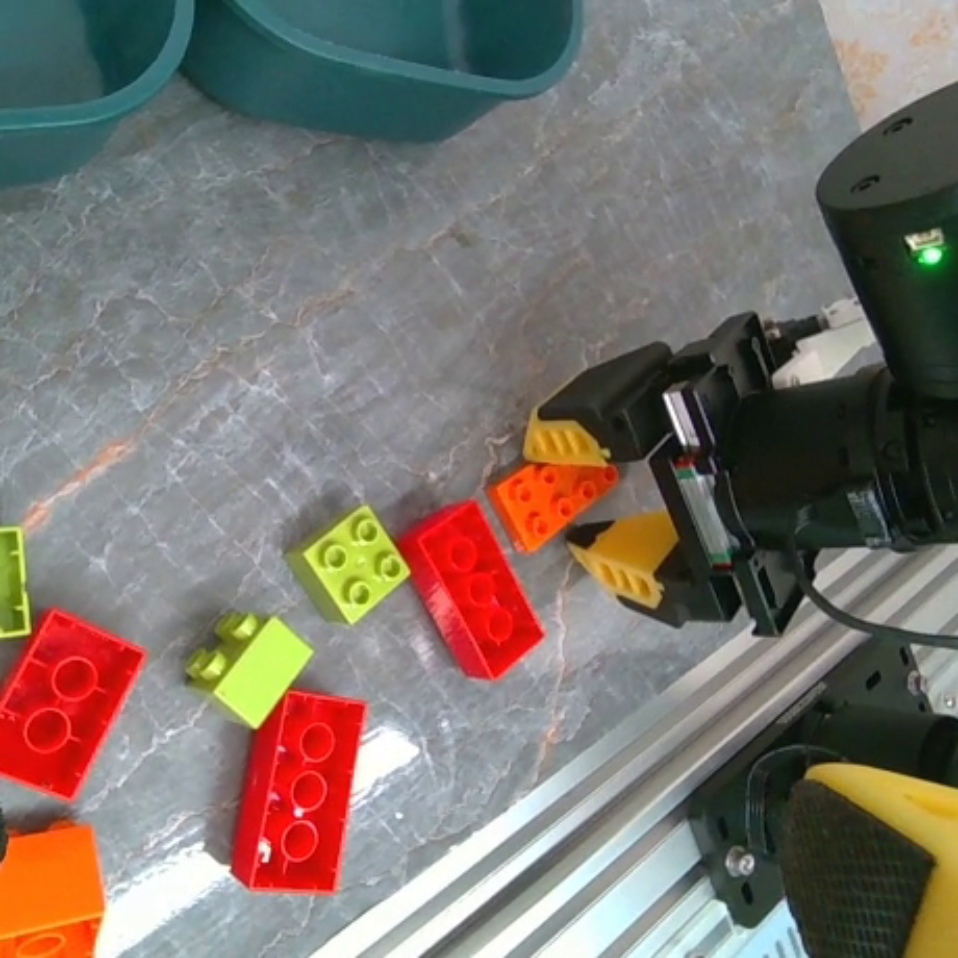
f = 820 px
If depth is the z coordinate along the optical axis, pointing away from the lens, is the depth of the small red lego seen at (55, 709) higher than that of the orange lego seen at (538, 500)?
no

A point further along the ray from the small red lego seen at (55, 709) past the orange lego seen at (538, 500) lies on which side of the orange lego seen at (538, 500), left or right?
right

If the orange lego seen at (538, 500) got shoved away from the small red lego seen at (55, 709), would it move to the right from the camera's view?
yes

If the items were listed from top to bottom as they appear in the image, would the small red lego seen at (55, 709) come before the orange lego seen at (538, 500)?
no

